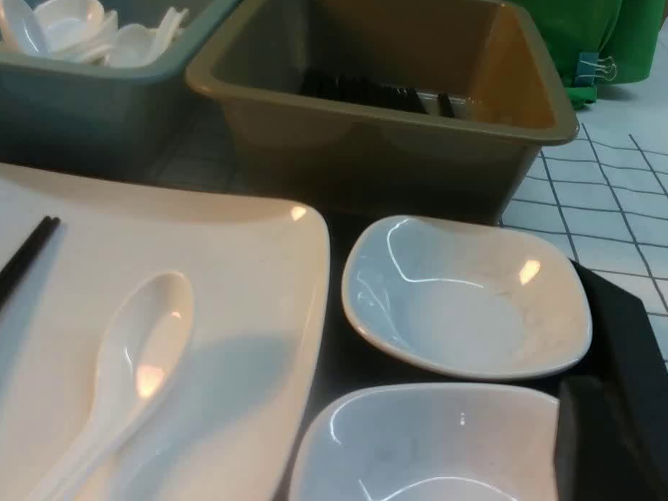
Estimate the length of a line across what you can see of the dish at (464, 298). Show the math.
Physical span ≈ 12.6 cm
Edges: (342, 283), (590, 317)
Span in pixels = √((590 − 342)² + (317 − 283)²) = 250 px
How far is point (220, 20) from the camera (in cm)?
43.8
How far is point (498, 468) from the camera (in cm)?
27.7
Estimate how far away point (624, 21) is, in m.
0.625
